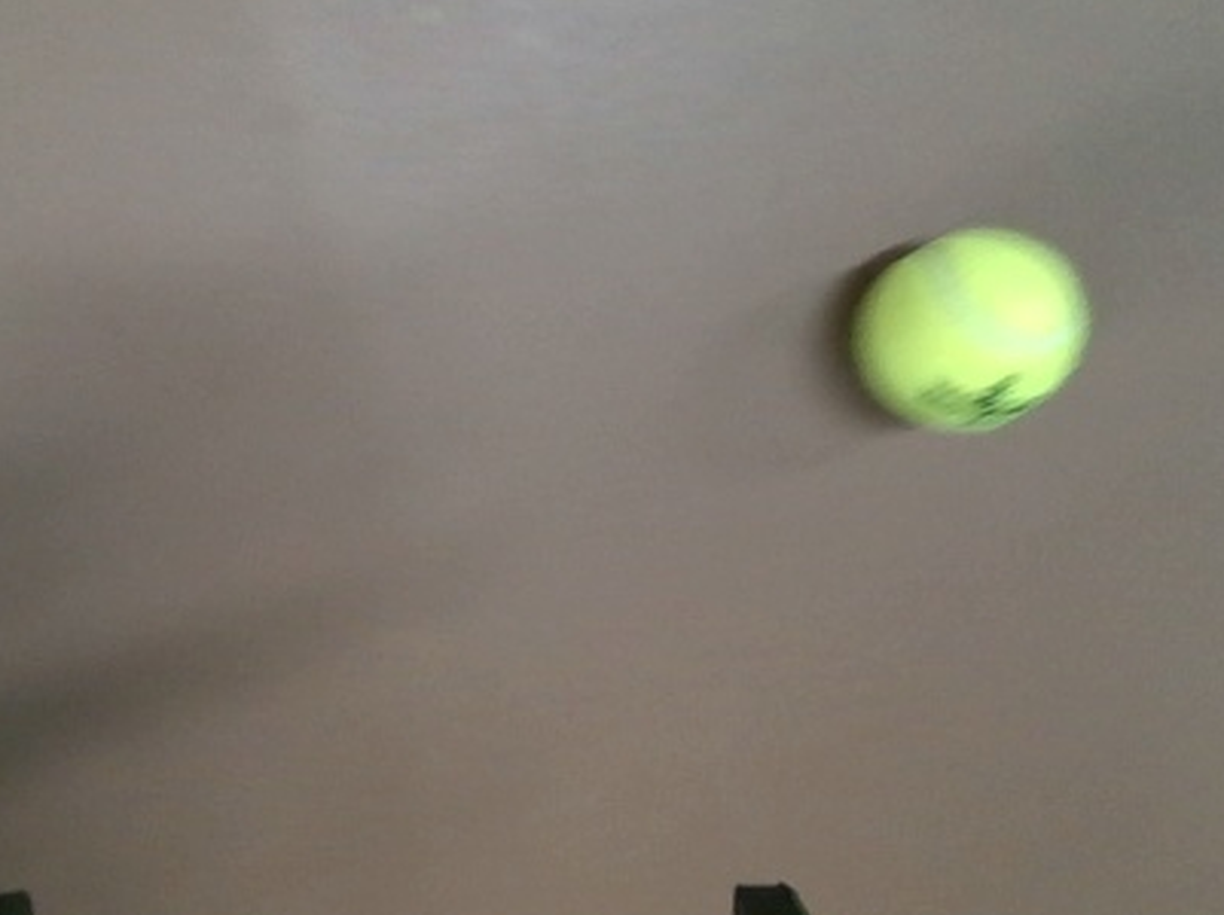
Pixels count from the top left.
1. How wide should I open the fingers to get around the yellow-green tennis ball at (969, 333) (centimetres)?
7.5 cm or so.
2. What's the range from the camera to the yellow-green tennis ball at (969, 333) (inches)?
About 15.0 in.
